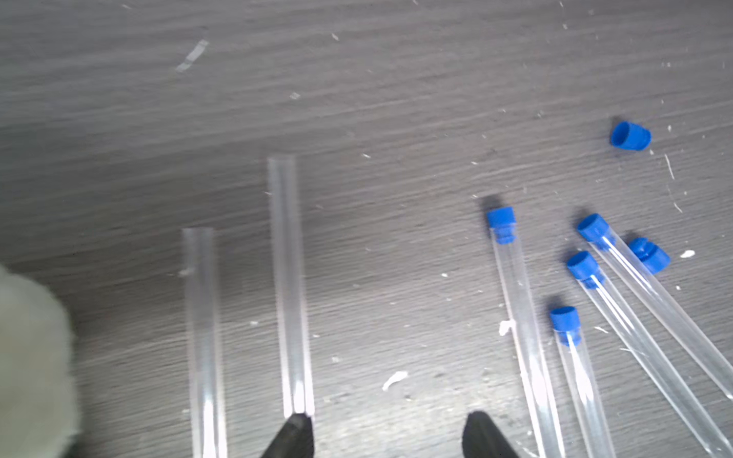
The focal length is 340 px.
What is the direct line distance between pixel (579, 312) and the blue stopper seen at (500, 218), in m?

0.08 m

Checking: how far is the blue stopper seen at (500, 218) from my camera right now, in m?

0.20 m

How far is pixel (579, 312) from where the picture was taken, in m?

0.21 m

